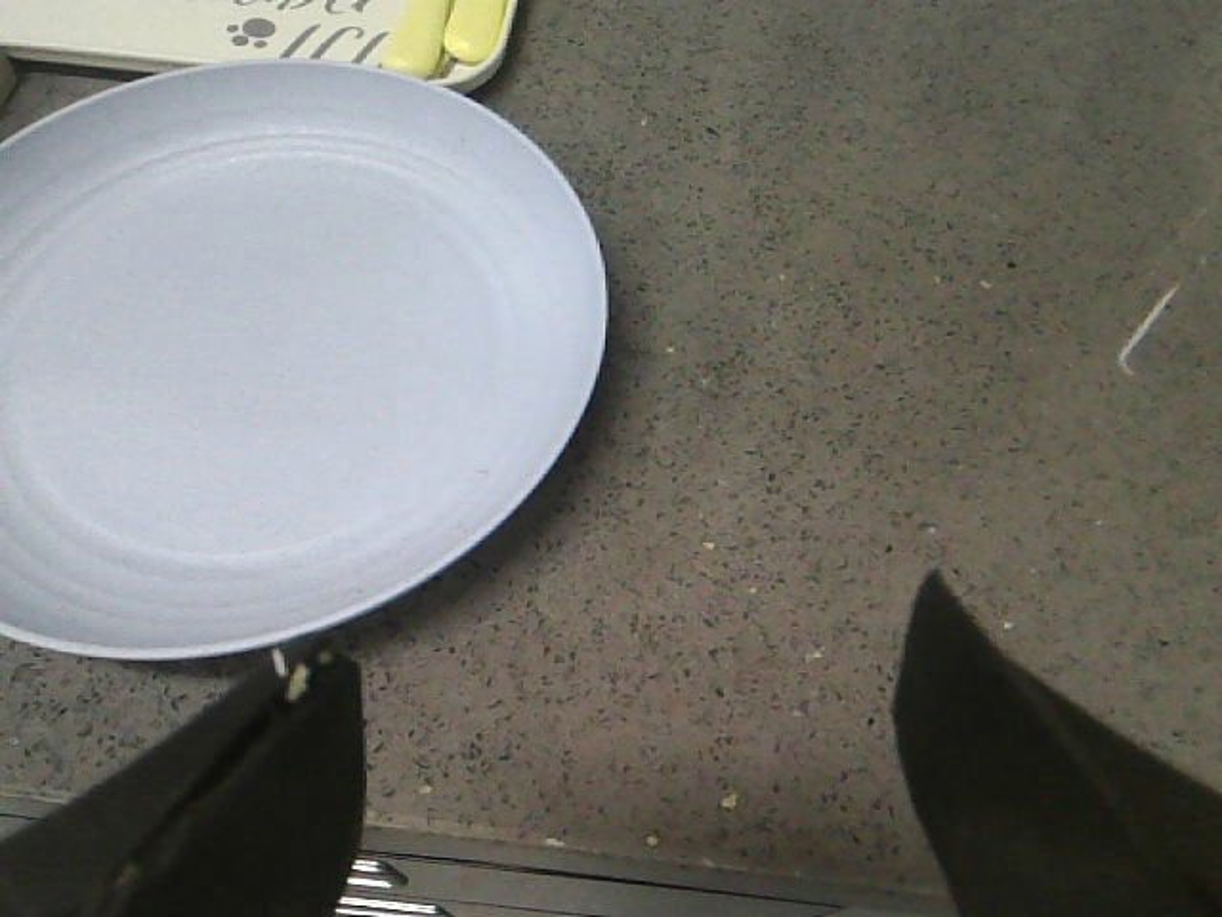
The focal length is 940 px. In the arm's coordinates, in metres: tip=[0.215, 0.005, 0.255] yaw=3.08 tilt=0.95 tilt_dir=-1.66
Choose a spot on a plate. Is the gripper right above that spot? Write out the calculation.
Plate: at (302, 291)
Going straight down, the gripper lands at: (616, 889)
Offset right in the image ≈ -0.106 m
Offset up in the image ≈ 0.191 m
Image right, in the arm's axes = (cos(yaw), sin(yaw)) = (cos(3.08), sin(3.08)) = (-0.998, 0.062)
Image up, in the arm's axes = (-sin(yaw), cos(yaw)) = (-0.062, -0.998)
Move = offset right × image right + offset up × image up = -0.106 × (-0.998, 0.062) + 0.191 × (-0.062, -0.998) = (0.094, -0.197) m
Target = tip + move = (0.215, 0.005) + (0.094, -0.197) = (0.309, -0.192) m
Length of the move = √(0.094² + (-0.197)²) = 0.218 m
Lined up (within 0.02 m)? 0.218 ≥ 0.02, so no
